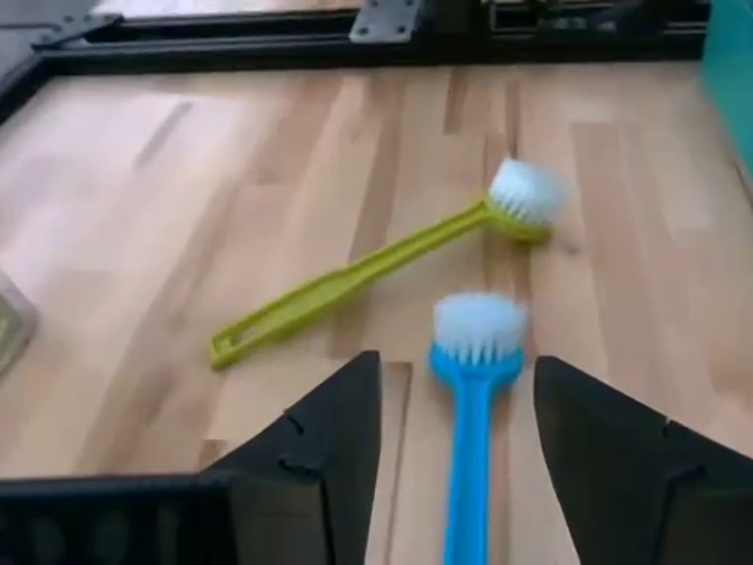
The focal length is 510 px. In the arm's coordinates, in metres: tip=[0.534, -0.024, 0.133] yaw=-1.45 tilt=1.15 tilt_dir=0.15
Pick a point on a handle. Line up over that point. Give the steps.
Handle: at (466, 462)
Going straight down, the gripper lands at: (463, 540)
Gap right in the picture: about 0.003 m
Gap up in the picture: about 0.028 m
Picture right, in the arm's axes = (cos(yaw), sin(yaw)) = (cos(-1.45), sin(-1.45)) = (0.121, -0.993)
Picture up, in the arm's axes = (-sin(yaw), cos(yaw)) = (0.993, 0.121)
Move = gap right * picture right + gap up * picture up = 0.003 * (0.121, -0.993) + 0.028 * (0.993, 0.121) = (0.028, 0.000) m
Target = tip + move = (0.534, -0.024) + (0.028, 0.000) = (0.562, -0.024) m
Distance to move = sqrt(0.028^2 + 0.000^2) = 0.028 m
Lined up before moving (within 0.02 m)? 0.028 >= 0.02, so no
